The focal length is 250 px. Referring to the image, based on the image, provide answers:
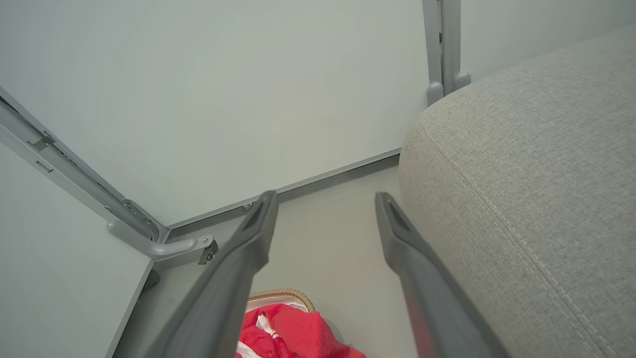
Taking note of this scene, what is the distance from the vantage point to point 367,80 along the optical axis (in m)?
0.58

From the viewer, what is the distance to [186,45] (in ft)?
1.66

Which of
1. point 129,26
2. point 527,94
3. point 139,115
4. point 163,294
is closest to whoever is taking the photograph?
point 527,94

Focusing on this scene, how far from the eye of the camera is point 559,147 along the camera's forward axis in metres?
0.21

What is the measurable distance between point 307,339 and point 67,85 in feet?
2.42

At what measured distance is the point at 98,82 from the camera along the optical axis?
0.53 m

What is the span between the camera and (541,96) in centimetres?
25.5

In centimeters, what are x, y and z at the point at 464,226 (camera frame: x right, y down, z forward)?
(14.7, 4.8, 24.2)

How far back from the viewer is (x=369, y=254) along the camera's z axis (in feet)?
1.91

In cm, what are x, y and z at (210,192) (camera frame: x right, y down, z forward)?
(-33.6, 4.4, 76.4)

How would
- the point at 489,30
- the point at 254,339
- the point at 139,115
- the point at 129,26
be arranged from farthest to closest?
the point at 139,115
the point at 489,30
the point at 129,26
the point at 254,339

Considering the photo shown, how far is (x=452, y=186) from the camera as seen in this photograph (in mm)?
267

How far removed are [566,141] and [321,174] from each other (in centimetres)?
58.1

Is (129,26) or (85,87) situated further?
(85,87)

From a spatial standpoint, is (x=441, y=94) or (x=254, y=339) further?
(x=441, y=94)

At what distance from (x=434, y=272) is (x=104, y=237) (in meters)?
0.83

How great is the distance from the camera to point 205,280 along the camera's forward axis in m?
0.07

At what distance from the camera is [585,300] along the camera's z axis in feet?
0.48

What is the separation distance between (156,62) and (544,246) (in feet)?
2.28

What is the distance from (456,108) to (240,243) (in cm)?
33.8

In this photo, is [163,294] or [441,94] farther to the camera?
[163,294]

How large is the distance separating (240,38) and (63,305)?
27.19 inches

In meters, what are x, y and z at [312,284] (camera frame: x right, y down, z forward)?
(-0.013, 0.253, 0.584)
